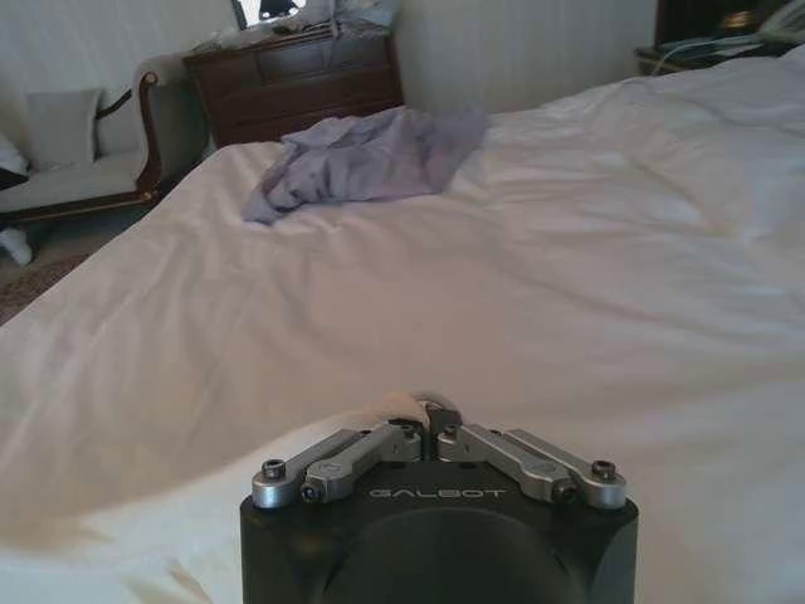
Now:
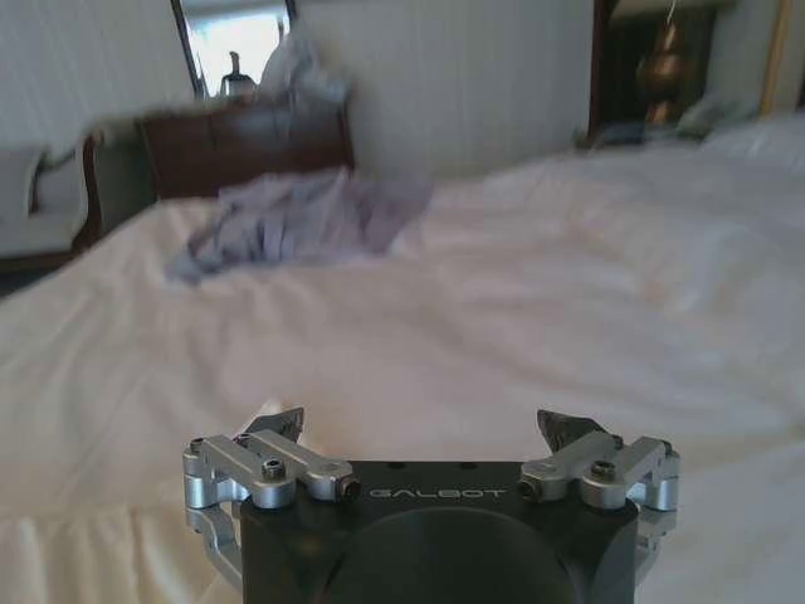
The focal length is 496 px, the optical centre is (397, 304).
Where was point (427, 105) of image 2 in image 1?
[477, 24]
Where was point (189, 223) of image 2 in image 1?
[253, 163]
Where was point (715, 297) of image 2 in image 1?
[780, 230]
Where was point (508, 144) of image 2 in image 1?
[564, 63]
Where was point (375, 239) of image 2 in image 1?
[436, 177]
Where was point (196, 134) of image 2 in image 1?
[244, 69]
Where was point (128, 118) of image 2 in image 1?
[178, 57]
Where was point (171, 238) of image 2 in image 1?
[239, 179]
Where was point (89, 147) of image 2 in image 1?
[144, 89]
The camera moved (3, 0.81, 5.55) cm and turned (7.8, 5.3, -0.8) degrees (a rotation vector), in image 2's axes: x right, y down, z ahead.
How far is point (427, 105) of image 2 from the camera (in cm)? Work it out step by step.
In image 1: (477, 24)
Lens distortion: small
Corrected for the turn = (477, 24) rotated by (-7.8, -5.3, 0.8) degrees = (430, 110)
Disparity in y = 110 - 105 = 5 px, too small to triangulate
Depth by eye ≈ 319.1 cm
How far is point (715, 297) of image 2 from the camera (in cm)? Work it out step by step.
In image 1: (780, 230)
Lens distortion: small
Corrected for the turn = (780, 230) rotated by (-7.8, -5.3, 0.8) degrees = (709, 305)
Disparity in y = 305 - 297 = 8 px, too small to triangulate
Depth by eye ≈ 53.4 cm
